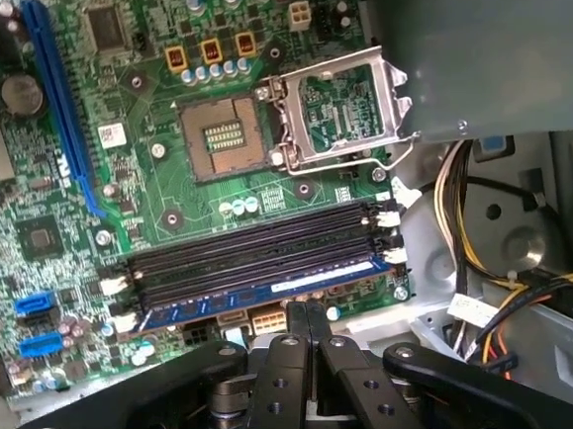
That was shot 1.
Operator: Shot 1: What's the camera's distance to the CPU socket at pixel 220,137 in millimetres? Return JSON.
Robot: {"result_mm": 210}
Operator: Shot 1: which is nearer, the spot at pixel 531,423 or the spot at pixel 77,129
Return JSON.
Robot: {"result": "spot at pixel 531,423"}
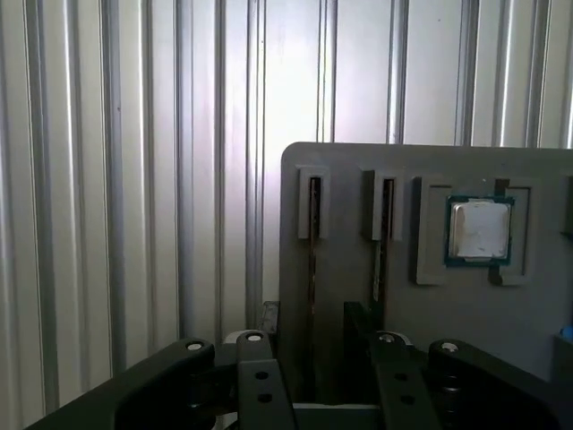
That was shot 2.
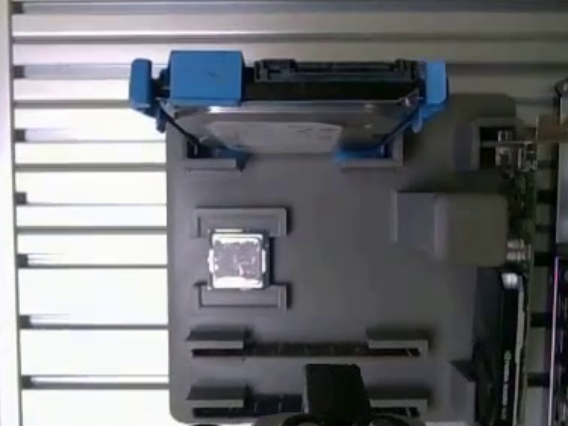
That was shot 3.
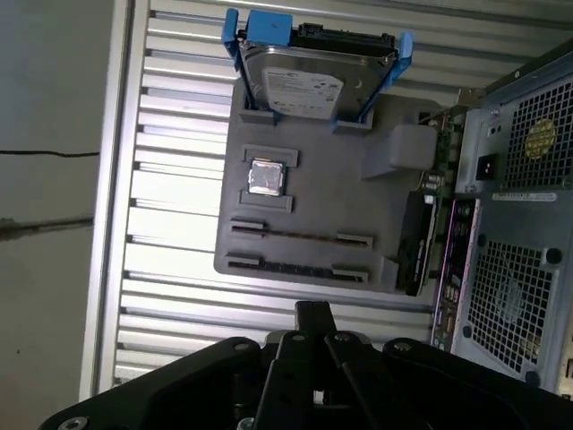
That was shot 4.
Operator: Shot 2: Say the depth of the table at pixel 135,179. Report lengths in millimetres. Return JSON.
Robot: {"result_mm": 197}
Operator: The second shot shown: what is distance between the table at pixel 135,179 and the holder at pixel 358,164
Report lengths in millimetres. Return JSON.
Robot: {"result_mm": 123}
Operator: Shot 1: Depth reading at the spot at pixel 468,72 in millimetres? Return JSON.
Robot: {"result_mm": 144}
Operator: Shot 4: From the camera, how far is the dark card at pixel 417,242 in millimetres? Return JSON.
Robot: {"result_mm": 299}
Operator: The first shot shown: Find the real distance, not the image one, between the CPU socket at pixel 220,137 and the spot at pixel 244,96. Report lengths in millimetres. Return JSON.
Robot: {"result_mm": 25}
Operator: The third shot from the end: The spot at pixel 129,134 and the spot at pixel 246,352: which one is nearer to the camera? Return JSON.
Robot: {"result": "spot at pixel 246,352"}
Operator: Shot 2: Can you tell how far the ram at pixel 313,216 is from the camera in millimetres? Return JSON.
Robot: {"result_mm": 173}
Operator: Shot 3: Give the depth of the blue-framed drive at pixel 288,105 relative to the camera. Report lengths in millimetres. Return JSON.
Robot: {"result_mm": 224}
